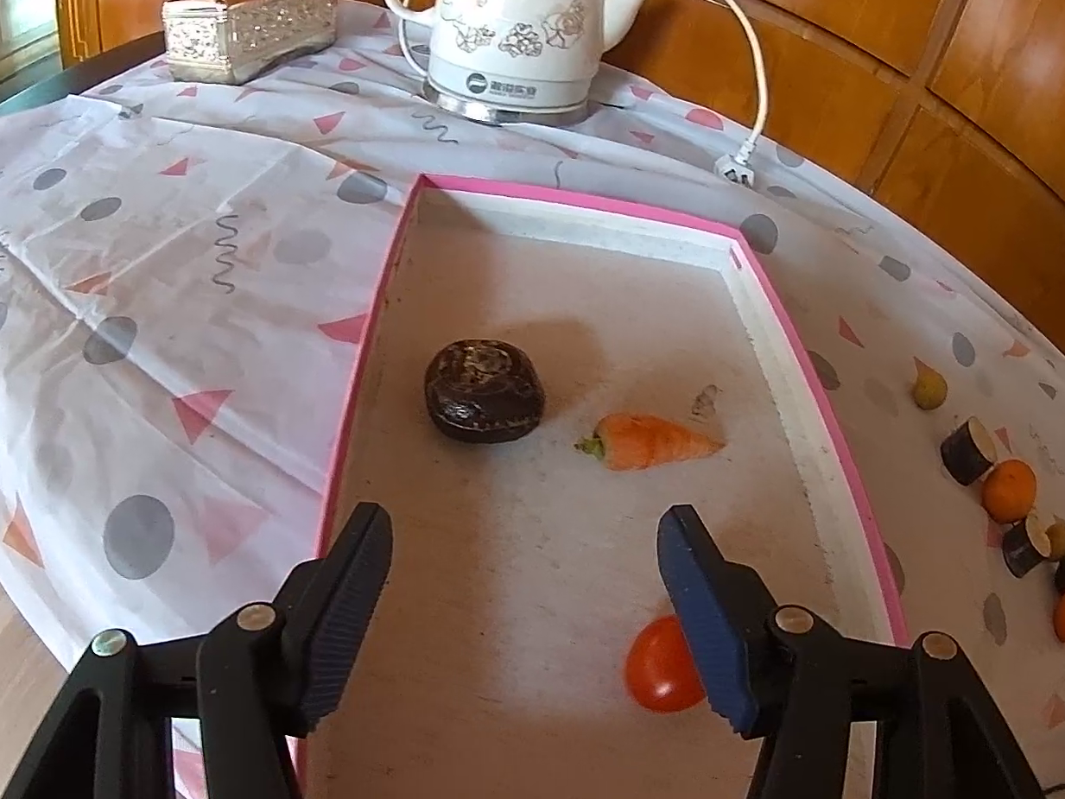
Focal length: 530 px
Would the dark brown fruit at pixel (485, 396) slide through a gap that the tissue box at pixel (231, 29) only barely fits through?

yes

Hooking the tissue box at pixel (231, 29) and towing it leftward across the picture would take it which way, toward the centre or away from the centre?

away from the centre

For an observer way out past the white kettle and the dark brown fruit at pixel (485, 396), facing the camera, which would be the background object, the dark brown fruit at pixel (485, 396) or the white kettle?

the dark brown fruit

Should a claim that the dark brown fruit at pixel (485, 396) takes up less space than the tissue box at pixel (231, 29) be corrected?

no

